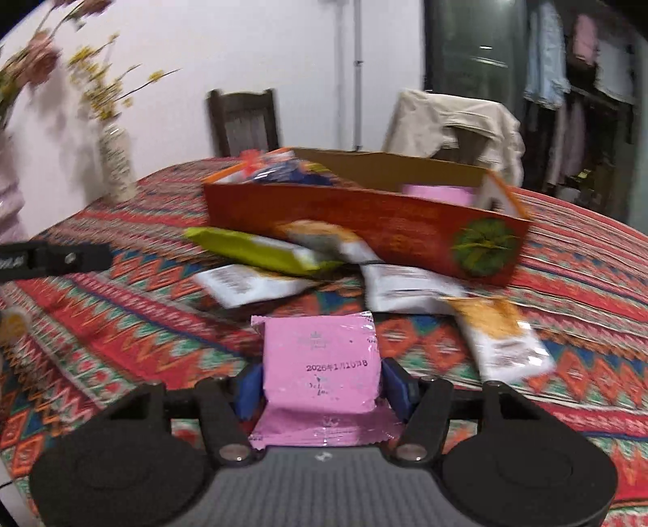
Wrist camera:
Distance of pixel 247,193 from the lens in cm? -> 27.6
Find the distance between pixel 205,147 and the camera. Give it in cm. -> 86.1
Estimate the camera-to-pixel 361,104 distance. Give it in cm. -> 158.2
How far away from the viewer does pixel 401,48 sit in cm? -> 135.2
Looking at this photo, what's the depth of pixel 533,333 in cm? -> 18.4
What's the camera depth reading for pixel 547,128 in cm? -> 205.3
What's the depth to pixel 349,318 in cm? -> 14.5
